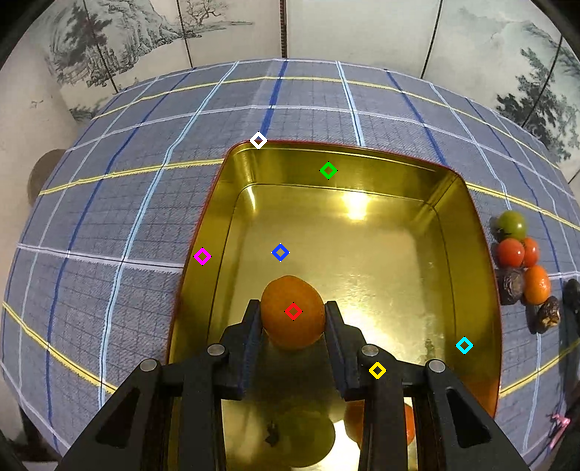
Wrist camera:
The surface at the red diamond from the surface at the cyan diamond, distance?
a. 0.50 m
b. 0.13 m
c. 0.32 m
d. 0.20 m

b.

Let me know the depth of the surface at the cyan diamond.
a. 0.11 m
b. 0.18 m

a.

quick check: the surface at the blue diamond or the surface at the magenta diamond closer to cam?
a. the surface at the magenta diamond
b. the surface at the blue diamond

a.

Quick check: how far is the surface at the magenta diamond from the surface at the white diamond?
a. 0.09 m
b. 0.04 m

a.

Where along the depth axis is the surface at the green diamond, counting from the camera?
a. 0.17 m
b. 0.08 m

a.

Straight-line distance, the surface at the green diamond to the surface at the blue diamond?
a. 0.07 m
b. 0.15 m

a.

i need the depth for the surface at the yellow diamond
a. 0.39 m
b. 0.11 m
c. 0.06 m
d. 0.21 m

c.

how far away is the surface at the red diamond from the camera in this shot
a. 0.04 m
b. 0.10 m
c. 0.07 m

b.

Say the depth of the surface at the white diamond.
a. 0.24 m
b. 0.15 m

b.

